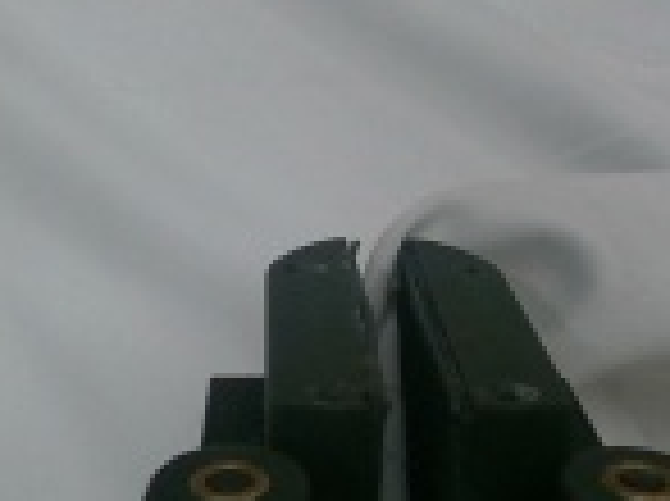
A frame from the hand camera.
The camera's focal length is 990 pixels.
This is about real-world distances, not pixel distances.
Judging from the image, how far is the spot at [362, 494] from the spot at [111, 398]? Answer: 2.7 inches
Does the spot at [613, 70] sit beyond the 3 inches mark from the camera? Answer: yes
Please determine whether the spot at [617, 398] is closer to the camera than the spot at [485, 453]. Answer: no
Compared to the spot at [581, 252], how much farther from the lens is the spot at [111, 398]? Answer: 0.9 inches
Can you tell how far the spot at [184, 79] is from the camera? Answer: 6.2 inches
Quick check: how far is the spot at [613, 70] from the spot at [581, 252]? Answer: 2.3 inches
